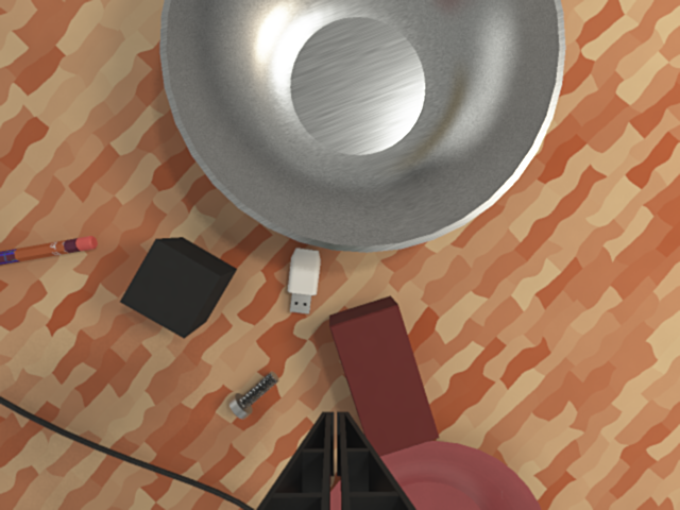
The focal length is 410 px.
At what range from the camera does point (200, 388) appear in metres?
0.259

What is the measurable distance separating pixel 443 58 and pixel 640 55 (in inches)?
4.84

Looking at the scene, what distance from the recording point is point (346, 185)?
0.793ft

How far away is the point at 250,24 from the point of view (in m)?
0.229

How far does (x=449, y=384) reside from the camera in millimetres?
262

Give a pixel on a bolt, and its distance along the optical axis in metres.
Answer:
(251, 396), 0.249 metres

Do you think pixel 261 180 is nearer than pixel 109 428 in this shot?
Yes

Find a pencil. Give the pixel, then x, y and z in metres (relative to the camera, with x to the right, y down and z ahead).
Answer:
[48,250], at (-0.174, -0.003, 0.244)

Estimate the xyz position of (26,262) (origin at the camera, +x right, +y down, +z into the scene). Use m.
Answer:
(-0.193, 0.005, 0.252)

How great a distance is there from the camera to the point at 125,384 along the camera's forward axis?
25.8 cm

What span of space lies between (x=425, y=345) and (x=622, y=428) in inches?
5.53

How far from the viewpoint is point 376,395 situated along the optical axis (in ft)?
0.753

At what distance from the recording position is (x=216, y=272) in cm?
21.8

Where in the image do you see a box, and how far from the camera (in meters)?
[383,375], 0.229 meters

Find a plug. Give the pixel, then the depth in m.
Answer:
(303, 278), 0.247 m

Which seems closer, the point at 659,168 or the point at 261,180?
the point at 261,180

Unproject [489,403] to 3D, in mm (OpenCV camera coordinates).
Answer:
(96, 95, 263)

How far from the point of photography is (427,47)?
0.797 ft

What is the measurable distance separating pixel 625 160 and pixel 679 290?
0.090 meters

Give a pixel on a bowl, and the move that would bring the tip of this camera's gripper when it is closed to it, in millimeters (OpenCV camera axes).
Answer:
(362, 108), offset (15, -149, 102)

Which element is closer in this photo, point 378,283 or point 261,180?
point 261,180

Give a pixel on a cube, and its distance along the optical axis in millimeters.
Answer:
(177,285), 216 millimeters

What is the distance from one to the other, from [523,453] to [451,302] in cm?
11.1
